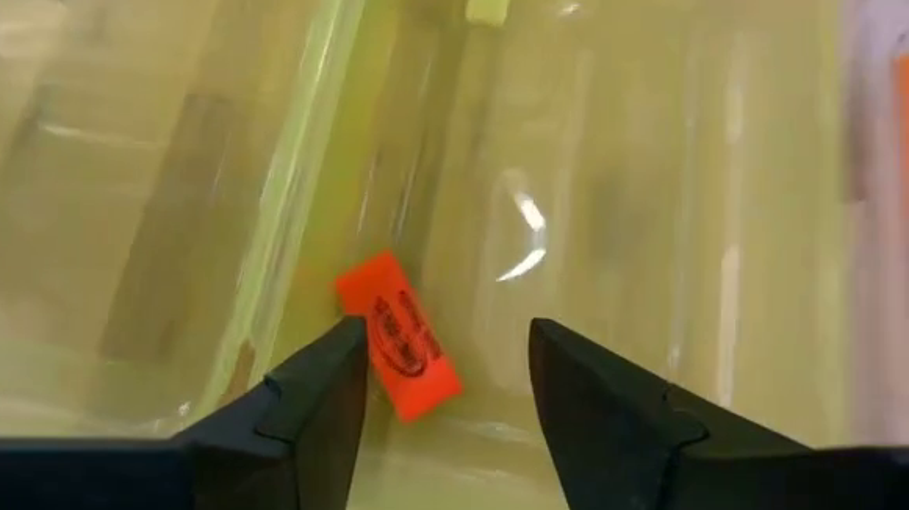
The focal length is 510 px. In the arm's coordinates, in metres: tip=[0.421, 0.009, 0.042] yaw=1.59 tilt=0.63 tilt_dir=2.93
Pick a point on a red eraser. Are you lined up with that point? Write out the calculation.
Red eraser: pixel (401, 337)
Where the gripper would land if it went straight down: (420, 357)
Gap right in the picture ≈ -0.006 m
Gap up in the picture ≈ 0.006 m
Picture right, in the arm's axes = (cos(yaw), sin(yaw)) = (cos(1.59), sin(1.59)) = (-0.019, 1.000)
Picture up, in the arm's axes = (-sin(yaw), cos(yaw)) = (-1.000, -0.019)
Move = gap right × picture right + gap up × picture up = -0.006 × (-0.019, 1.000) + 0.006 × (-1.000, -0.019) = (-0.006, -0.006) m
Goal = tip + move = (0.421, 0.009) + (-0.006, -0.006) = (0.415, 0.003) m
Distance to move = √((-0.006)² + (-0.006)²) = 0.008 m
Lined up (within 0.02 m)? 0.008 < 0.02, so yes
